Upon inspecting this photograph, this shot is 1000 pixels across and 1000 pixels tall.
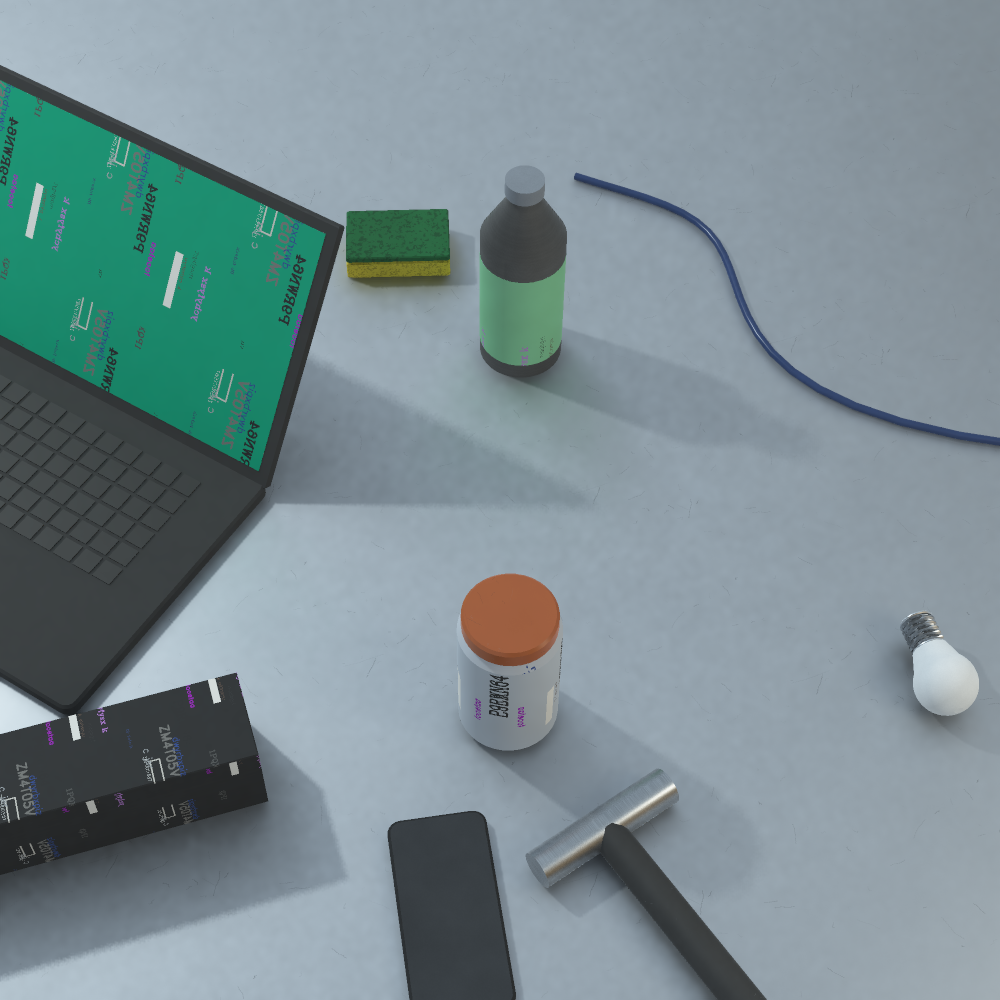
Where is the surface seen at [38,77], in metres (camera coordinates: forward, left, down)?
(1.679, 0.429, -0.393)

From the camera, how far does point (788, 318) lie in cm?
151.1

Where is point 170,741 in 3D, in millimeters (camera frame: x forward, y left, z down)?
(1195, 218, 160)

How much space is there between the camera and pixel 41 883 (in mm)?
1208

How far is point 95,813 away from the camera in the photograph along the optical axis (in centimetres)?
118.4

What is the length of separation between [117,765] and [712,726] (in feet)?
1.358

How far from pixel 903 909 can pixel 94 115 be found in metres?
0.825

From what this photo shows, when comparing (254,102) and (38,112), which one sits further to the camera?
(254,102)

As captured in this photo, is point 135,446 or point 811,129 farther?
point 811,129

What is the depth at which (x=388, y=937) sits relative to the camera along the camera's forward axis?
3.896 ft

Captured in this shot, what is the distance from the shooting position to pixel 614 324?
4.939ft

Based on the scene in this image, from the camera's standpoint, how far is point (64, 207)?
4.613 ft

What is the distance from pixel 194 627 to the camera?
1327 millimetres

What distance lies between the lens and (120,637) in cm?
130.8

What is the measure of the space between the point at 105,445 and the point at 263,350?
0.157 m

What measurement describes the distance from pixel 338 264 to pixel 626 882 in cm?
61.3

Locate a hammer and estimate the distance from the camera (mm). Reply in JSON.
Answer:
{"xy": [644, 878], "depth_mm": 1187}

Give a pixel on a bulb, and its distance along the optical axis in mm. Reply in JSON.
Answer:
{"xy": [938, 667], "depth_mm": 1262}

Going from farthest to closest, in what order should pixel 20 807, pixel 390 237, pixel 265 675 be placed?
1. pixel 390 237
2. pixel 265 675
3. pixel 20 807
